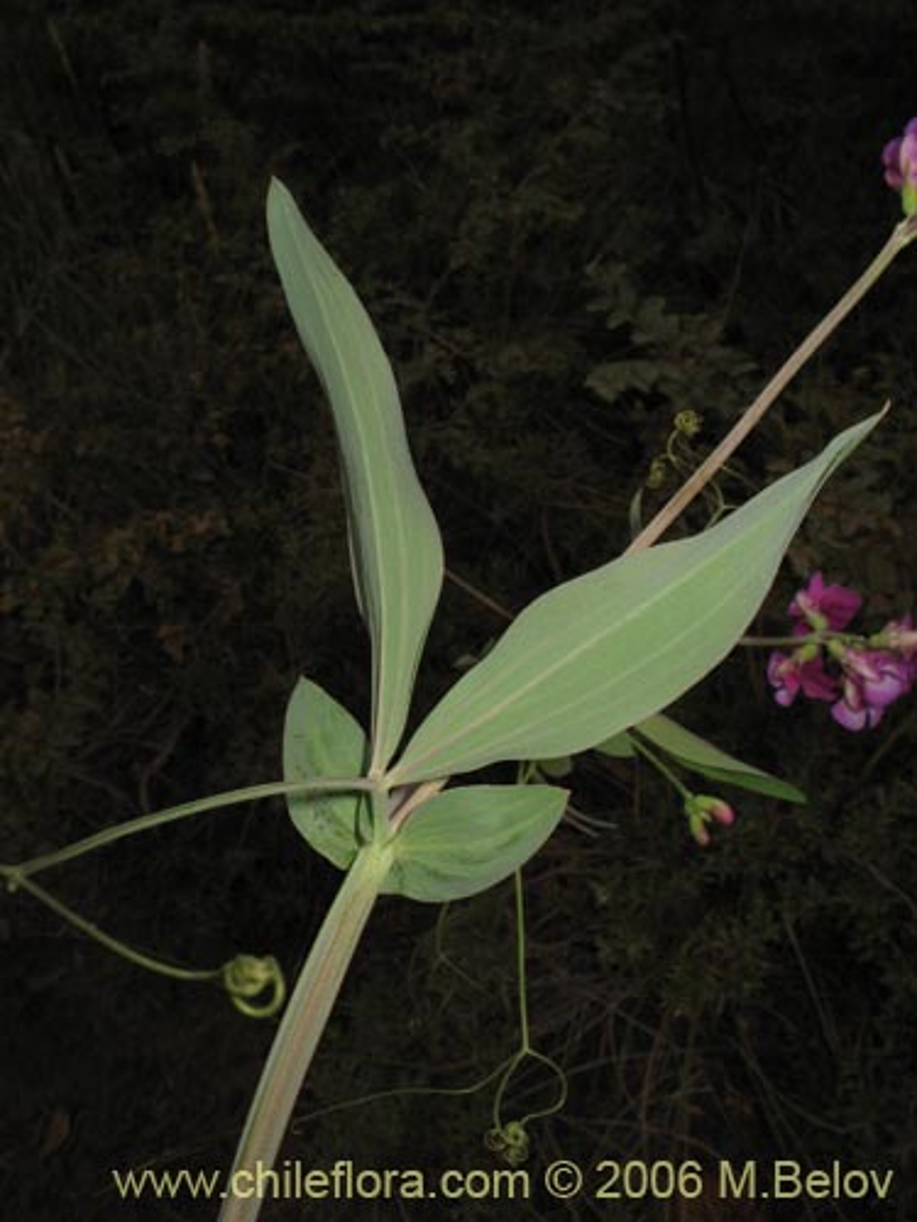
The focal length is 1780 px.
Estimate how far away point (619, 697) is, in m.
0.23
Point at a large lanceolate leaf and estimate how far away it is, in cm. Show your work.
Pixel: (365, 468)
Endpoints: (277, 184), (385, 766)
Apparent size = sqrt((385 - 277)**2 + (766 - 184)**2) = 592 px
Real size ~ 8.0 cm
Distance from the camera = focal length * real size / apparent size = 1780 * 8.0 / 592 = 24.1 cm
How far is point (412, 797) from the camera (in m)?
0.24
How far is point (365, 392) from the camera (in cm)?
23.9
